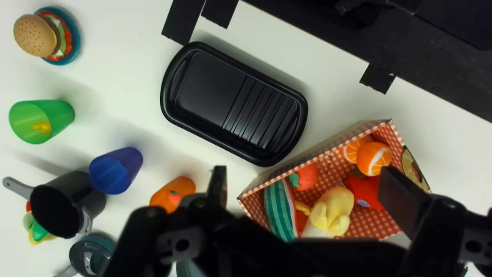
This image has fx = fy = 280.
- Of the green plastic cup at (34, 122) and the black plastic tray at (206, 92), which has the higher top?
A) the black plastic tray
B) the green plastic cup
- B
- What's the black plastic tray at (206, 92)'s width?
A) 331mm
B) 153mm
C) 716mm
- B
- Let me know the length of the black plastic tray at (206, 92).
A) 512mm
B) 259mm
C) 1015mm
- B
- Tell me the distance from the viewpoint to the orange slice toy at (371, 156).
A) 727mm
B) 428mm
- B
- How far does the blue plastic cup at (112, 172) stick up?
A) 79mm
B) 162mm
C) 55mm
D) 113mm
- A
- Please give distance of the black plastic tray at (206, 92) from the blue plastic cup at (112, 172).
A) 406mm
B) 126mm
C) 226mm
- C
